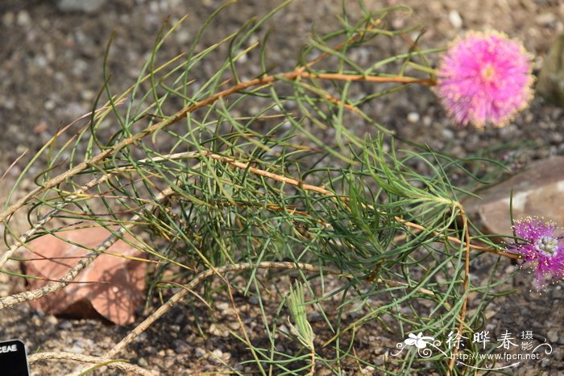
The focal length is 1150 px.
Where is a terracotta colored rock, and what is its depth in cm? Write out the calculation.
Pixel: (98, 272)
Edges: (24, 256), (142, 293)
Span in the image = sqrt((142 - 24)^2 + (293 - 256)^2) = 124 px
Physical span: about 7.2 cm
Distance = focal length * physical span / span in the image = 1150 * 7.2 / 124 = 66.8 cm
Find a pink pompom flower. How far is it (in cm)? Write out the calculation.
Pixel: (484, 79)
Edges: (443, 105), (527, 52)
Span in the image = sqrt((527 - 443)^2 + (105 - 52)^2) = 99 px
Physical span: about 4.0 cm
Distance = focal length * physical span / span in the image = 1150 * 4.0 / 99 = 46.5 cm
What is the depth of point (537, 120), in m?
0.851
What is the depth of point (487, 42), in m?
0.467
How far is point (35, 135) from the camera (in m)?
0.896
